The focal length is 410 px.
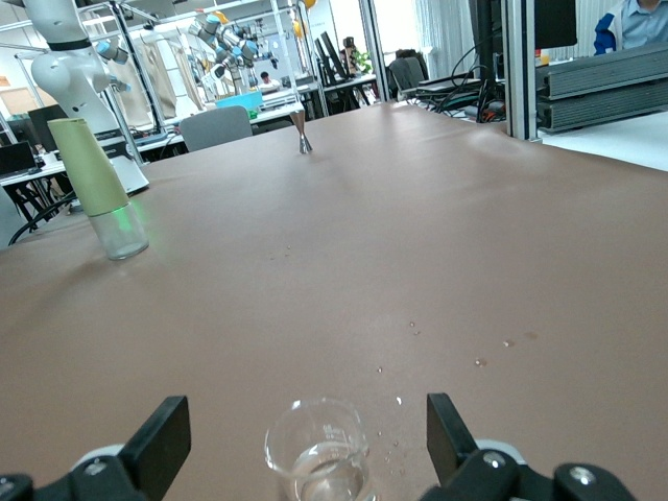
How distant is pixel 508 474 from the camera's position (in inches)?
3.85

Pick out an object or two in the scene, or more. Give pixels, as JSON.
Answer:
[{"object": "glass cup", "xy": [317, 451]}]

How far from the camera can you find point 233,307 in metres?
0.457

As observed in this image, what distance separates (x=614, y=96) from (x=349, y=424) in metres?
0.868

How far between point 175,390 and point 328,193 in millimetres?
499

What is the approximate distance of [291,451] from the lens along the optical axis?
26.4cm

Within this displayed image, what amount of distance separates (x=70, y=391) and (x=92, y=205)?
0.366 meters

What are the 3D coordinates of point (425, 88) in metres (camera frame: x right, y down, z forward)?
(0.357, -0.661, 1.621)

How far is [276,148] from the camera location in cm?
137.9

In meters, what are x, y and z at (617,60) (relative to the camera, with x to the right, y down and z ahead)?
(0.538, -0.369, 0.768)

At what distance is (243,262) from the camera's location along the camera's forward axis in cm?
56.5

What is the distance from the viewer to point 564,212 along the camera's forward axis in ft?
1.579

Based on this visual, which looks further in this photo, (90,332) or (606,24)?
(606,24)

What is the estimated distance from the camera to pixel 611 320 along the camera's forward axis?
0.305 m

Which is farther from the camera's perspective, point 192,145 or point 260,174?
point 192,145

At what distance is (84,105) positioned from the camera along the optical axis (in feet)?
3.459

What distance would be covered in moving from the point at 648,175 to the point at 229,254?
584 mm
